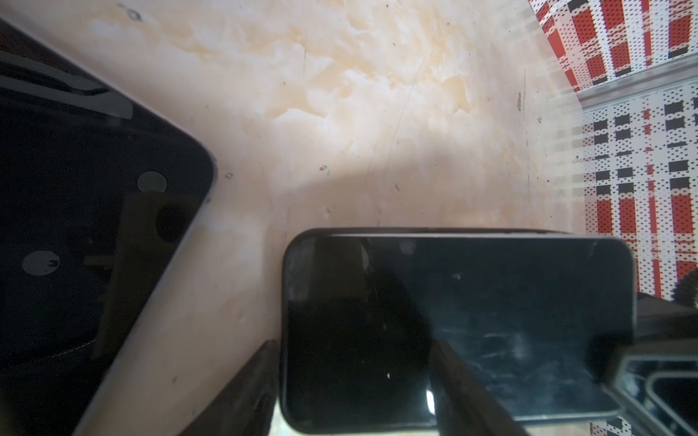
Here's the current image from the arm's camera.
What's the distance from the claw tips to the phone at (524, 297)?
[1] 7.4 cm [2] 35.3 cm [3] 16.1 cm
1
